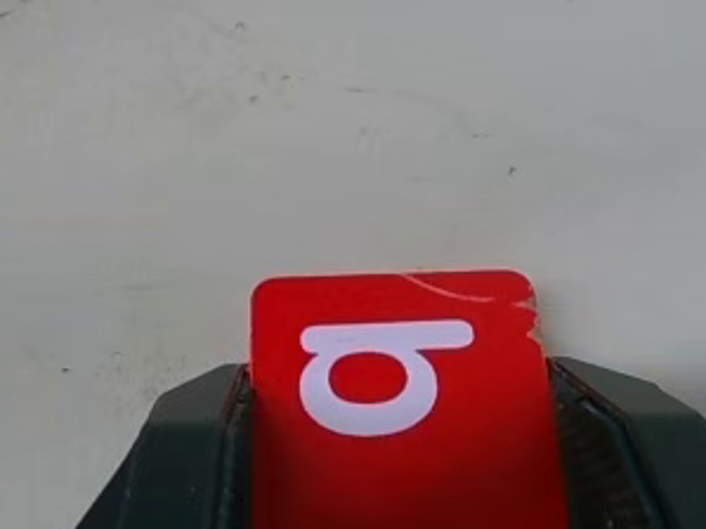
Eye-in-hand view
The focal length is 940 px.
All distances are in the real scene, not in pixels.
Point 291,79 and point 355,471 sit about 5.6 cm from each other.
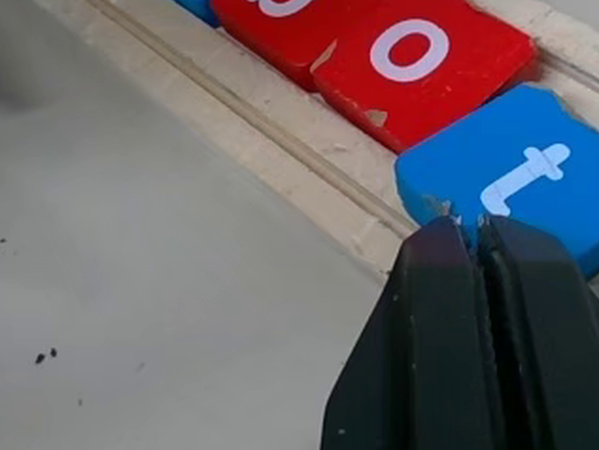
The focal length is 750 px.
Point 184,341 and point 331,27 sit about 6.3 cm from each other.
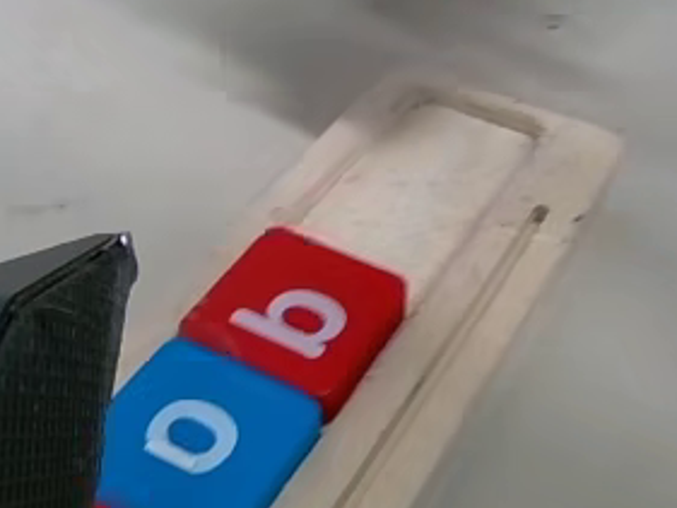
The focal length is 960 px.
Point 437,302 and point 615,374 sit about 3.5 cm from each other.
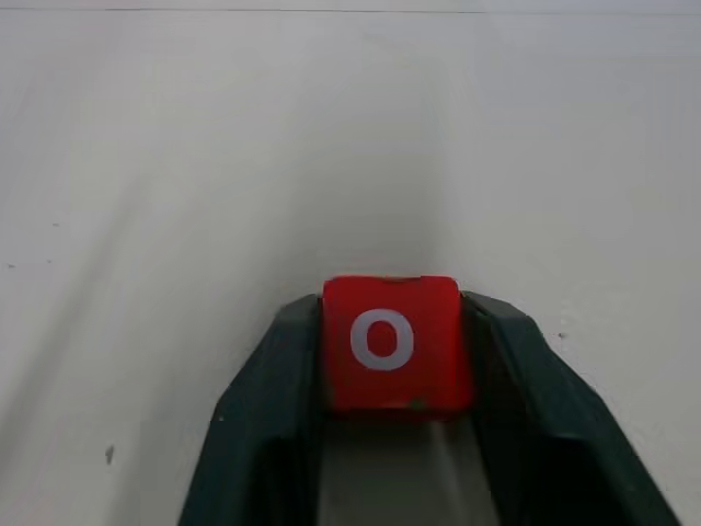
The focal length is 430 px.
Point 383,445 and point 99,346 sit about 6.7 cm from each other.
